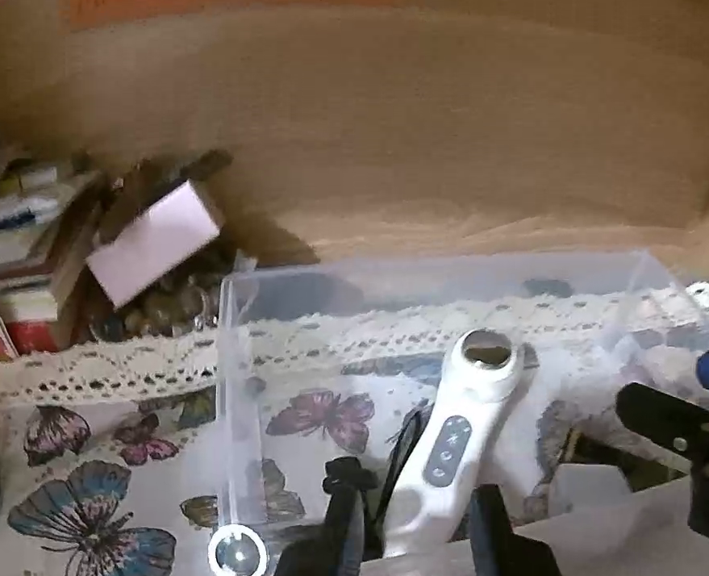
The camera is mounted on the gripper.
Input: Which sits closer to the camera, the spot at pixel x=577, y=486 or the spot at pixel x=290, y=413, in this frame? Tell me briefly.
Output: The spot at pixel x=577, y=486, by the look of it.
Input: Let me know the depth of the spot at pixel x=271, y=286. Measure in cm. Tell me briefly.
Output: It's roughly 25.1 cm from the lens.
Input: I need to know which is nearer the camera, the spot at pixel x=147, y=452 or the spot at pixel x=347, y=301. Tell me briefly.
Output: I'd say the spot at pixel x=147, y=452.
